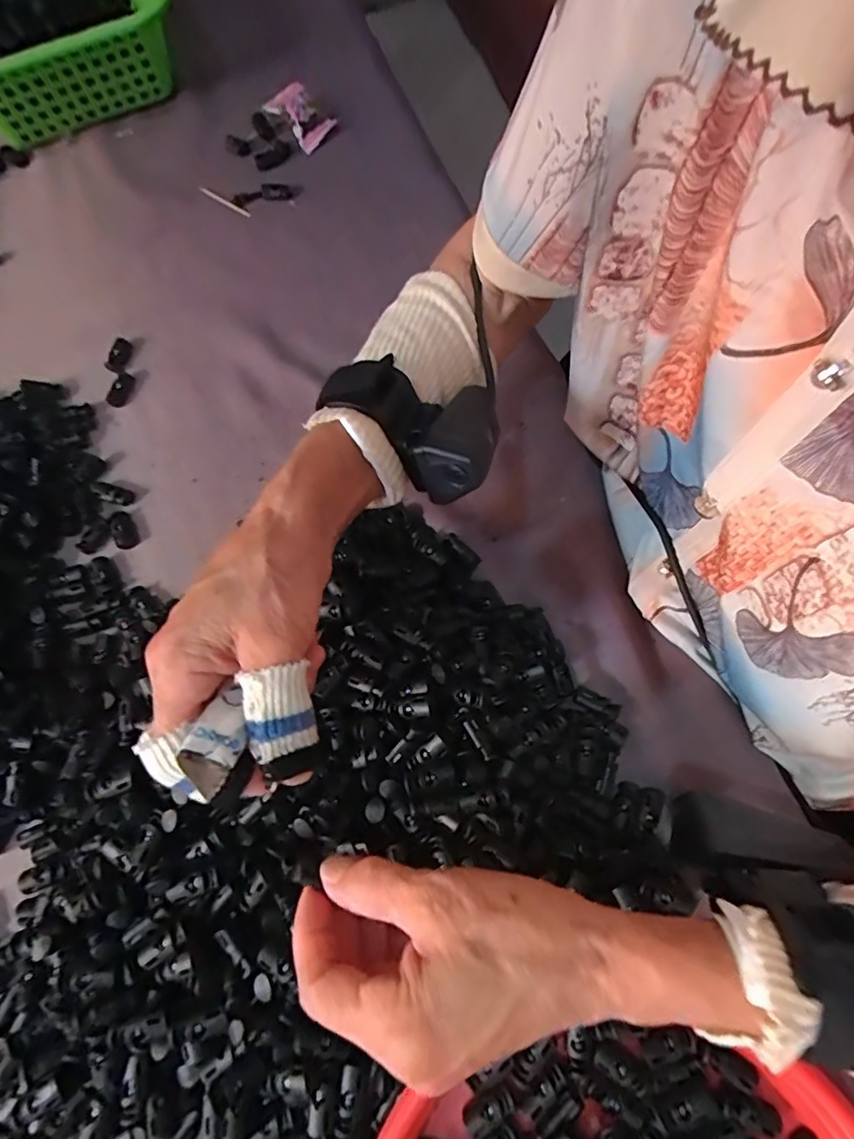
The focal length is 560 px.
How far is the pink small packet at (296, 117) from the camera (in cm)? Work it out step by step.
Opposite edges: (276, 93), (325, 141)
Physical size ≈ 6.3 cm
Size in the image = √((325 − 276)² + (141 − 93)²) = 69 px
Distance from the camera = focal length × physical size / size in the image = 560 × 6.3 / 69 = 51.1 cm
